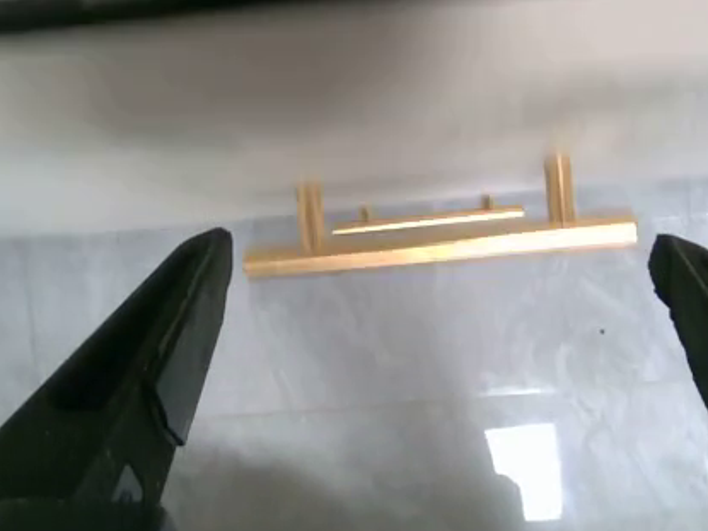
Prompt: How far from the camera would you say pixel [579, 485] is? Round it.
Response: 66 cm.

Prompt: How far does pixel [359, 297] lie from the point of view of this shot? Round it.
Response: 67 cm.

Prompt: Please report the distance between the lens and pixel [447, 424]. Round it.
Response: 67 cm.

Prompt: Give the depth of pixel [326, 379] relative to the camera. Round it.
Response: 69 cm.

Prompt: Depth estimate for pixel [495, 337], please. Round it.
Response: 65 cm.

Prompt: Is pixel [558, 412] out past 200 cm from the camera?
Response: No.

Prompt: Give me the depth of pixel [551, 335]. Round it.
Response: 64 cm.

